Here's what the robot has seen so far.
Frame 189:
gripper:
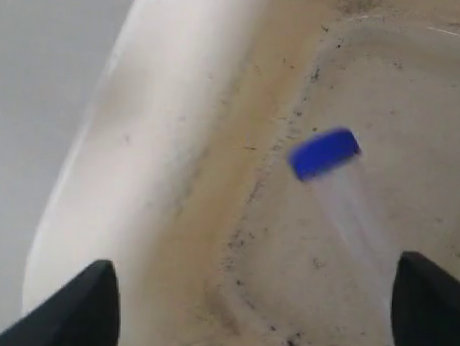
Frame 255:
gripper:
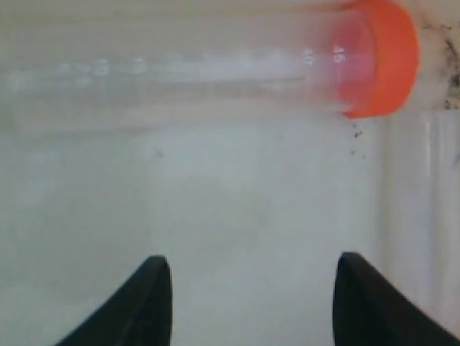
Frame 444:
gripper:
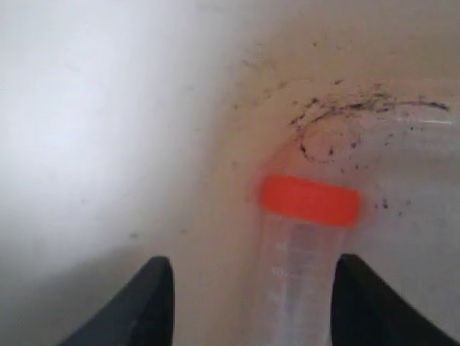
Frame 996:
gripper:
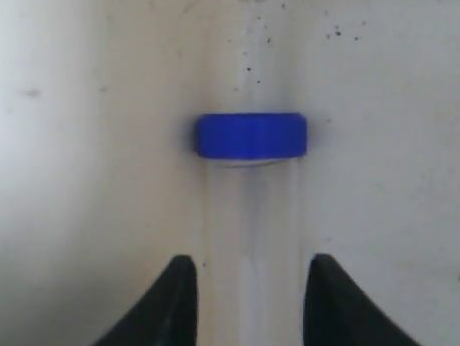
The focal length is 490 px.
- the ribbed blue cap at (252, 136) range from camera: 11.7 centimeters
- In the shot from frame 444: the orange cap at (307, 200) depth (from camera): 16.2 centimeters
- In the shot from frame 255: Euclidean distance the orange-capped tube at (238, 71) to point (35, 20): 5.6 centimeters
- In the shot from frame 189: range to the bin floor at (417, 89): 28.9 centimeters
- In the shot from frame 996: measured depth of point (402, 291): 13.8 centimeters
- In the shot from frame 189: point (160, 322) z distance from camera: 30.4 centimeters
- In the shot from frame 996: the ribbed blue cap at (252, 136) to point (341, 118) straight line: 3.2 centimeters
